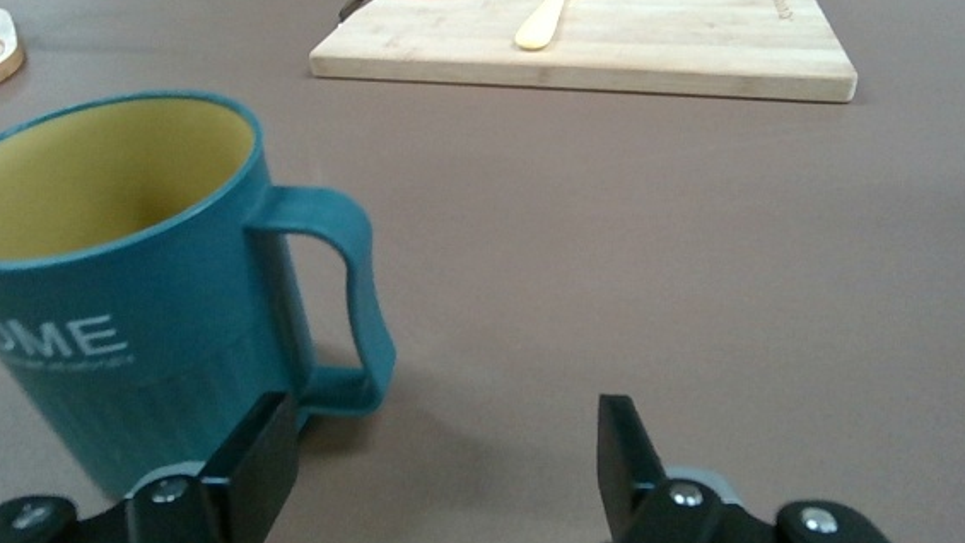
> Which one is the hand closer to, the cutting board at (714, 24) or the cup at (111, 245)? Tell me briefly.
My pick is the cup.
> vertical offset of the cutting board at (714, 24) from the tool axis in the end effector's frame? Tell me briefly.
It's 14.9 cm up.
